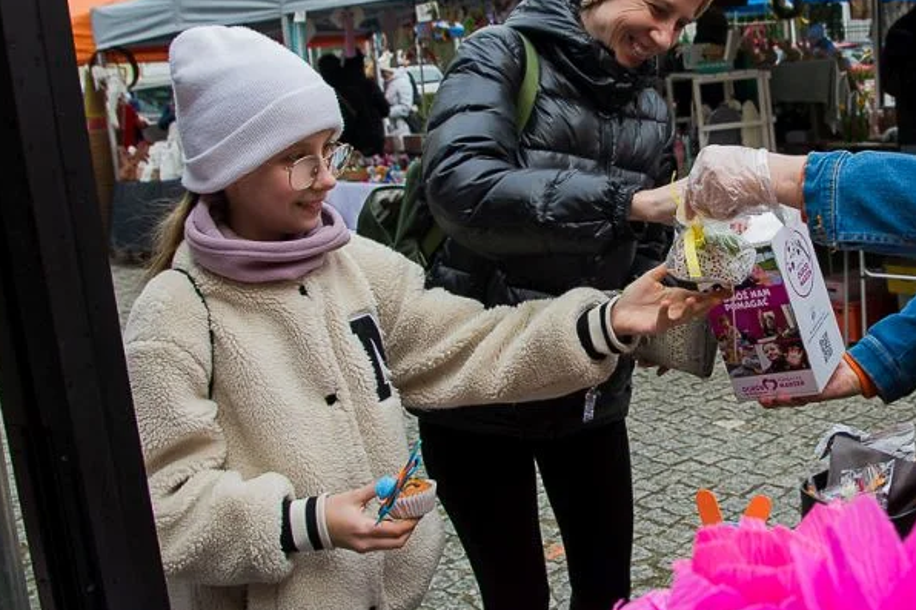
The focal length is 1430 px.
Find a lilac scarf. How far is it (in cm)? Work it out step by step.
Pixel: (262, 254)
Endpoints: (189, 248), (349, 242)
Size in pixels = sqrt((349 - 189)^2 + (248 - 242)^2) = 160 px
True size ≈ 19.1 cm
Depth = focal length * true size / size in pixels = 1430 * 19.1 / 160 = 170.7 cm
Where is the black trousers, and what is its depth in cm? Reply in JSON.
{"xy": [515, 526], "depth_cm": 212.8}
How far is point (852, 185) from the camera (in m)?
1.60
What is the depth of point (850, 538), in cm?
101.6
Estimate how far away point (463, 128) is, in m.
1.98
